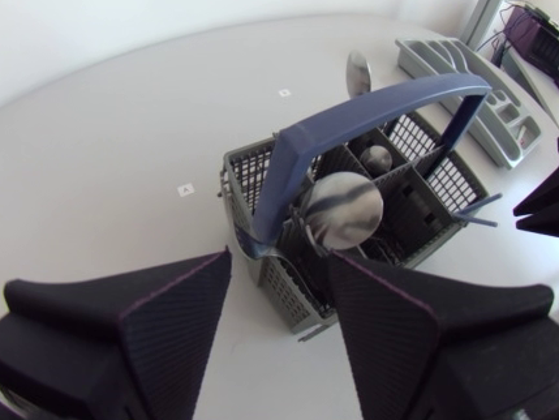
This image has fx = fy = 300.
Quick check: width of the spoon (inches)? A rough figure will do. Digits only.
2

